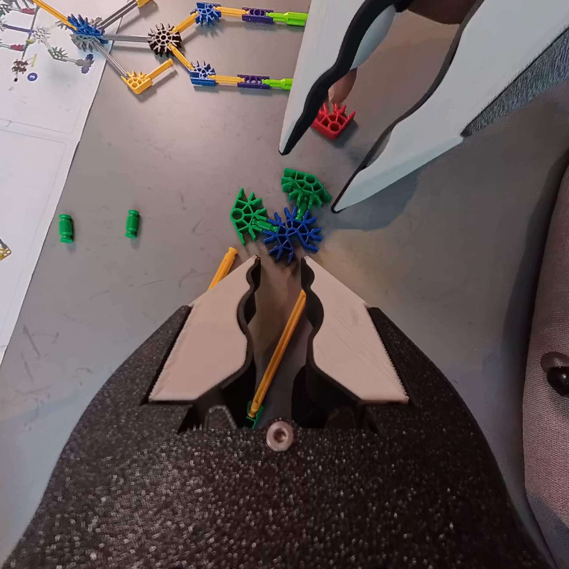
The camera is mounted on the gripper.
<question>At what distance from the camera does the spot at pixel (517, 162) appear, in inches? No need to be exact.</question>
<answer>Depth: 7 inches.</answer>
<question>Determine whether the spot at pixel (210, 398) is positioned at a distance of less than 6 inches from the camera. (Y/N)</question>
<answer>Y.</answer>
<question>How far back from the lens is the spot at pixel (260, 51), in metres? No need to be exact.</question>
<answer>Somewhere near 0.18 metres.</answer>
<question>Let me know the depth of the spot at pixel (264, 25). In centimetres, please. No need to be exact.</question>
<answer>About 18 centimetres.</answer>
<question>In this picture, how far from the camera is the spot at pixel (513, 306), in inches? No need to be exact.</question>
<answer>6 inches or so.</answer>
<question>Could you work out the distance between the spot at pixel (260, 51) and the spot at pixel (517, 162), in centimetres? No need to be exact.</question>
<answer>Best guess: 20 centimetres.</answer>
